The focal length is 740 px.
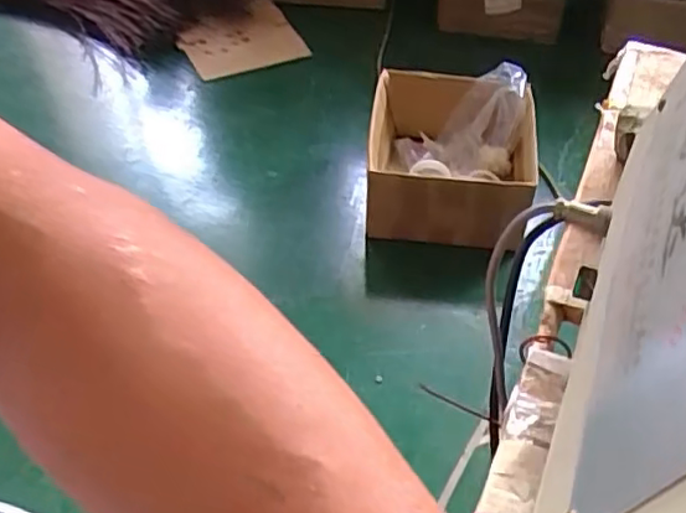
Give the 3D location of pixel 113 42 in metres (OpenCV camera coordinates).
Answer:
(-0.578, -0.551, 1.997)

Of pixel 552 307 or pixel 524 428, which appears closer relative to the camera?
pixel 524 428

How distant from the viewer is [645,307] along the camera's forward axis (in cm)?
24.2

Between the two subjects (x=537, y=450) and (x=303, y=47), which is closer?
(x=537, y=450)

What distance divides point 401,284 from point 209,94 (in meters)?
0.75

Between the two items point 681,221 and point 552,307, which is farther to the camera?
point 552,307

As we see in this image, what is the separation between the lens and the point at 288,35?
2083 millimetres

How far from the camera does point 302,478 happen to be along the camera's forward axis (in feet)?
0.63

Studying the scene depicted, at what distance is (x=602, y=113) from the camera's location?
0.56m

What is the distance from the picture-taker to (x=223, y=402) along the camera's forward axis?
0.20 metres

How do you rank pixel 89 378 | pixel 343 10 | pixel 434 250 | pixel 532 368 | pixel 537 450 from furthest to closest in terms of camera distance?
pixel 343 10, pixel 434 250, pixel 532 368, pixel 537 450, pixel 89 378

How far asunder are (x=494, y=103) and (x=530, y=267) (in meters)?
0.38

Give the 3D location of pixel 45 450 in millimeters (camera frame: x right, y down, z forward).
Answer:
(-85, 56, 230)

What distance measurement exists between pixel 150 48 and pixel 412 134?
0.79 metres

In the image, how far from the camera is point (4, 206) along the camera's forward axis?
0.709 ft

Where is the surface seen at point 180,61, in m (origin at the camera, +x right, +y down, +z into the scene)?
(-0.402, -0.495, 1.942)

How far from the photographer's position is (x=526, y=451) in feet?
1.26

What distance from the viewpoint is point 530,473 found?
1.237ft

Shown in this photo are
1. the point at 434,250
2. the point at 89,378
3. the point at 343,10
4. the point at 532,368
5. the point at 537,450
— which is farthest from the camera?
the point at 343,10

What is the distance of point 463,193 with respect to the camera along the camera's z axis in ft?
4.54

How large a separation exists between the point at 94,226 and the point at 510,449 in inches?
10.14

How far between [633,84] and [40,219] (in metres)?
0.53

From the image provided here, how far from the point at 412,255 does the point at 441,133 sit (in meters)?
0.30
